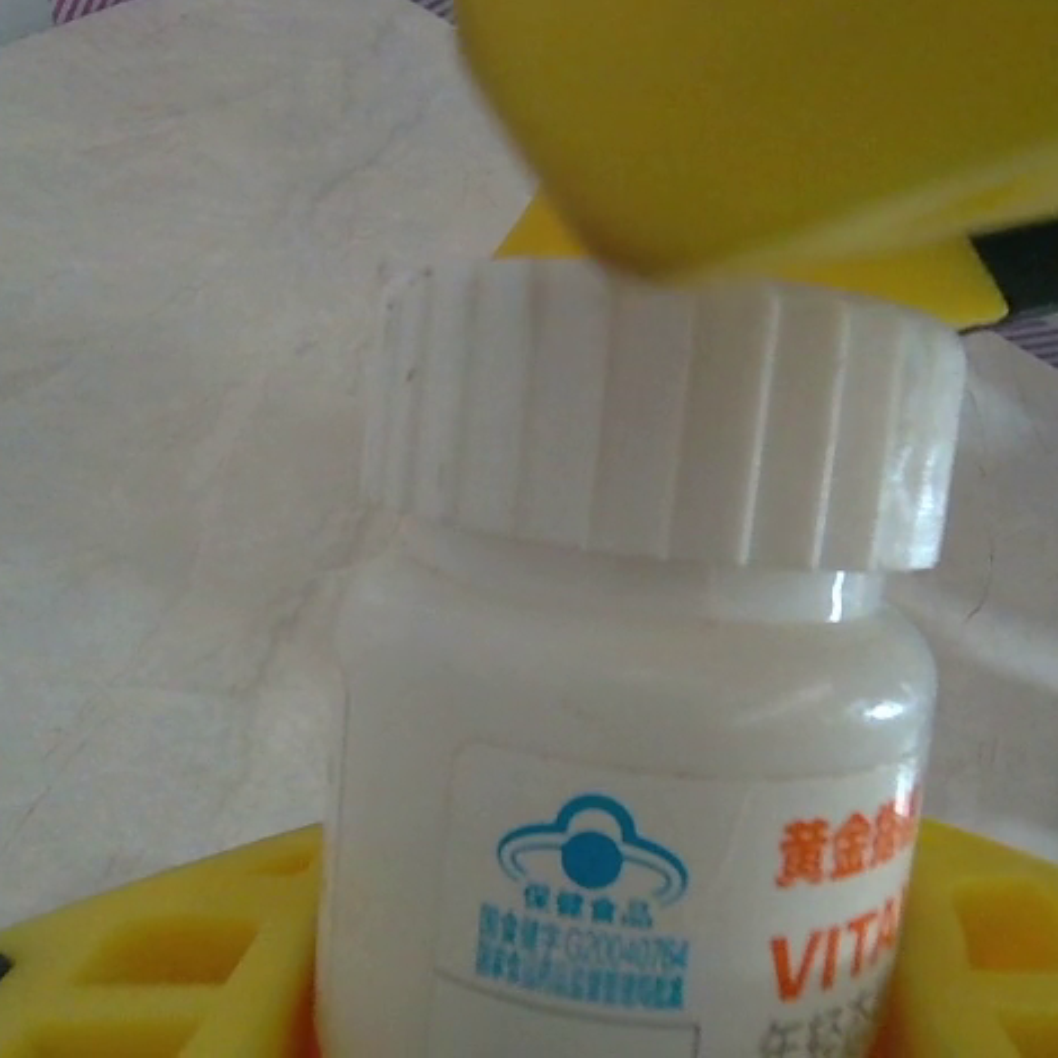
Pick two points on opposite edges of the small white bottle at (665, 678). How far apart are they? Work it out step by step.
Actual size ≈ 3.9 cm
Edge pixels: (341, 648), (932, 703)
Size in the image = sqrt((932 - 341)^2 + (703 - 648)^2) = 594 px
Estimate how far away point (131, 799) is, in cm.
28.1
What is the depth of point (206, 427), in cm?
36.9
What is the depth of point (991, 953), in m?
0.069
